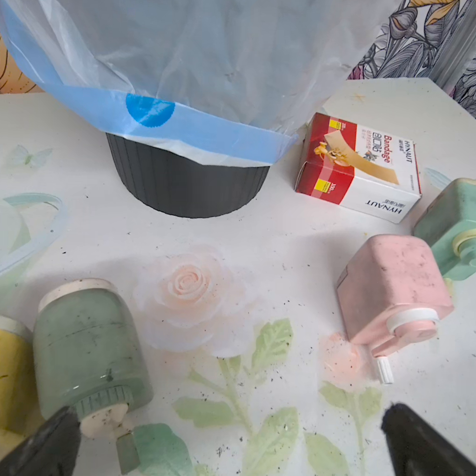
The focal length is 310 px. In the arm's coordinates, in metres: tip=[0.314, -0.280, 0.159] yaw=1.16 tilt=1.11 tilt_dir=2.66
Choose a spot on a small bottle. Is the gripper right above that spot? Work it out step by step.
Small bottle: pixel (90, 362)
Where the gripper would land: (208, 464)
Gap right in the image: about -0.069 m
Gap up in the image: about 0.036 m
Image right, in the arm's axes = (cos(yaw), sin(yaw)) = (cos(1.16), sin(1.16)) = (0.399, 0.917)
Image up, in the arm's axes = (-sin(yaw), cos(yaw)) = (-0.917, 0.399)
Move = gap right * image right + gap up * image up = -0.069 * (0.399, 0.917) + 0.036 * (-0.917, 0.399) = (-0.061, -0.049) m
Target = tip + move = (0.314, -0.280) + (-0.061, -0.049) = (0.253, -0.329) m
Length of the move = sqrt((-0.061)^2 + (-0.049)^2) = 0.078 m
Lined up (within 0.02 m)? 0.078 >= 0.02, so no
